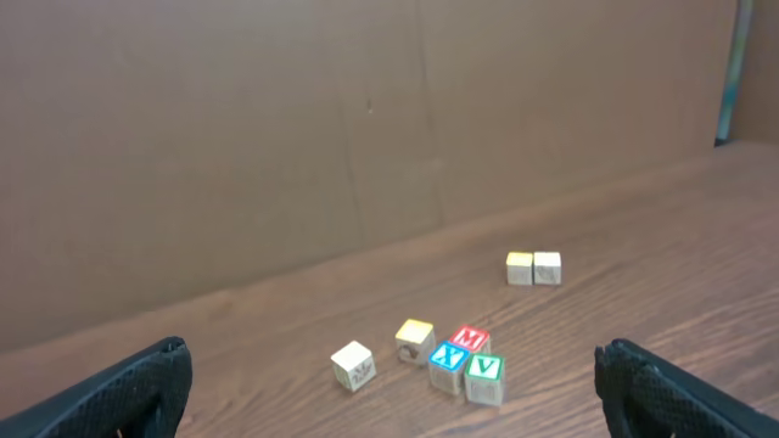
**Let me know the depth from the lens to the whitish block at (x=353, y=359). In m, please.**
0.381 m

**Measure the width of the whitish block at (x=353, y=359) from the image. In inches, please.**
1.5 in

